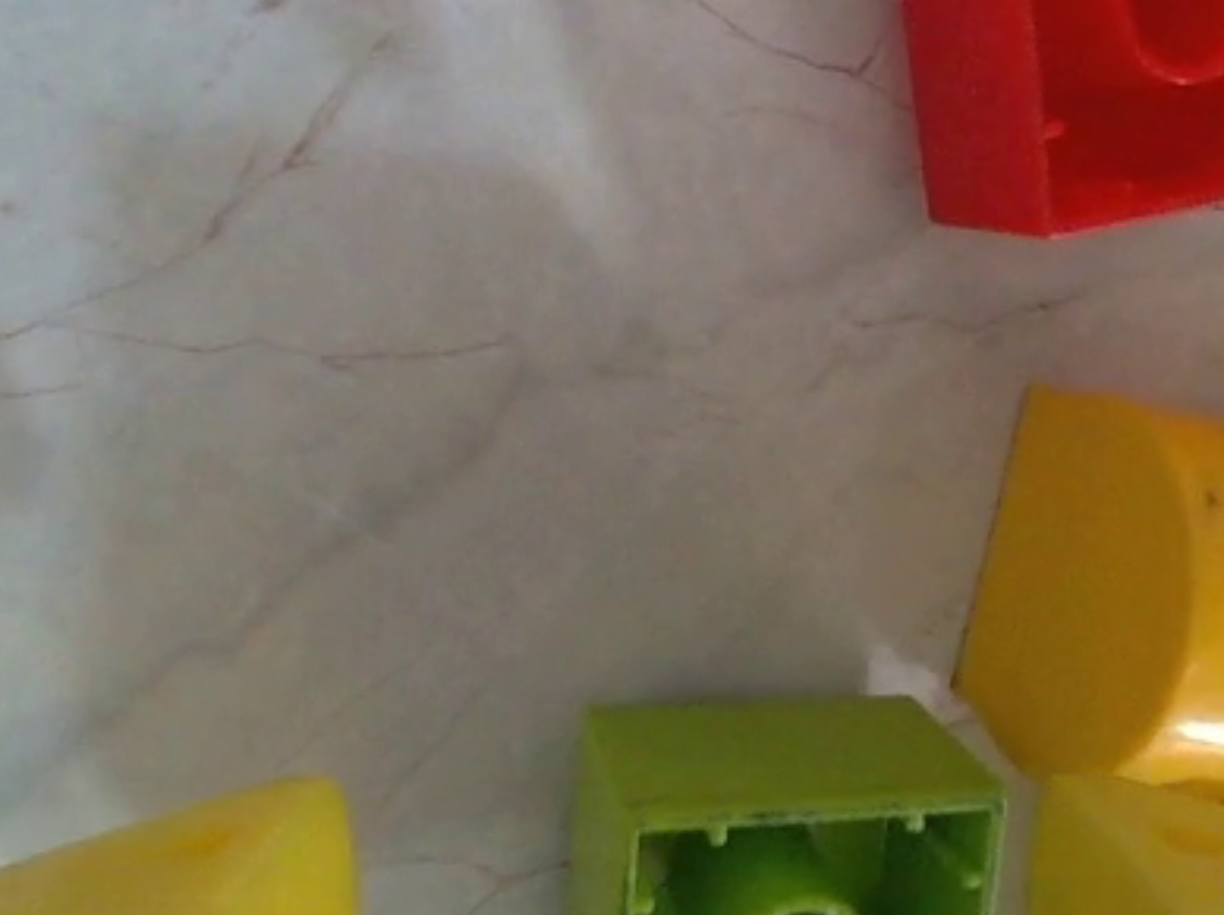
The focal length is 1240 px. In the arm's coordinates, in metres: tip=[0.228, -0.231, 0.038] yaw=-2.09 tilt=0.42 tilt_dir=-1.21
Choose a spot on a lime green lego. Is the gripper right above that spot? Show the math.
Lime green lego: pixel (785, 859)
Going straight down, the gripper lands at: (681, 826)
Gap right in the picture ≈ 0.009 m
Gap up in the picture ≈ -0.004 m
Picture right, in the arm's axes = (cos(yaw), sin(yaw)) = (cos(-2.09), sin(-2.09)) = (-0.496, -0.868)
Picture up, in the arm's axes = (-sin(yaw), cos(yaw)) = (0.868, -0.496)
Move = gap right × picture right + gap up × picture up = 0.009 × (-0.496, -0.868) + (-0.004) × (0.868, -0.496) = (-0.008, -0.006) m
Target = tip + move = (0.228, -0.231) + (-0.008, -0.006) = (0.220, -0.237) m
Length of the move = √((-0.008)² + (-0.006)²) = 0.010 m
Lined up (within 0.02 m)? 0.010 < 0.02, so yes
